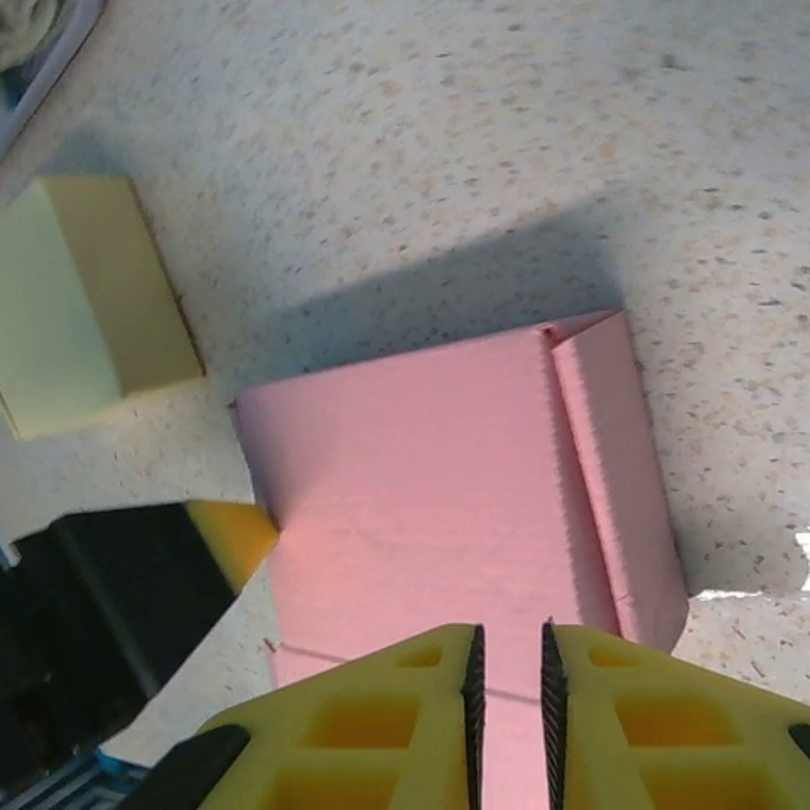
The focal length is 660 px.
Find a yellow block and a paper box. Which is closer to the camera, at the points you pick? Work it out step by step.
Yellow block: at (75, 328), depth ≈ 30.6 cm
Paper box: at (473, 480), depth ≈ 18.8 cm
Depths: 18.8 < 30.6
Closer to the camera: paper box
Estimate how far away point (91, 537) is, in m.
0.190
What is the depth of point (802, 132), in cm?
16.0
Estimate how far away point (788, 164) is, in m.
0.163
